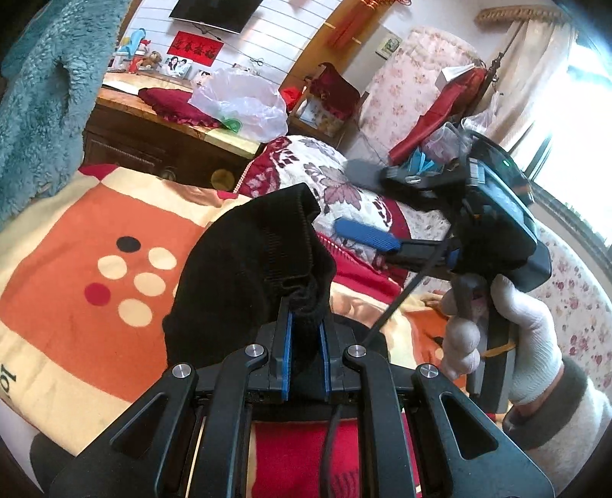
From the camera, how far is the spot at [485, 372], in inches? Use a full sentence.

The spot at [485, 372] is at a depth of 4.3 in.

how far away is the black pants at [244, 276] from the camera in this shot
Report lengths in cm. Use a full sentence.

The distance between the lens and the black pants at [244, 276] is 13.1 cm.

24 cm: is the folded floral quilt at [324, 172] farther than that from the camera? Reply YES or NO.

YES

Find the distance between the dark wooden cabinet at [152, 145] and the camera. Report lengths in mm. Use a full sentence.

From the lens, the dark wooden cabinet at [152, 145] is about 600 mm away.

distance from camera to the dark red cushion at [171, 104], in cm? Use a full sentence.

The depth of the dark red cushion at [171, 104] is 57.4 cm.

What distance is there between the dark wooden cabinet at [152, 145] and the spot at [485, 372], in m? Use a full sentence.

The distance from the dark wooden cabinet at [152, 145] to the spot at [485, 372] is 0.897 m.

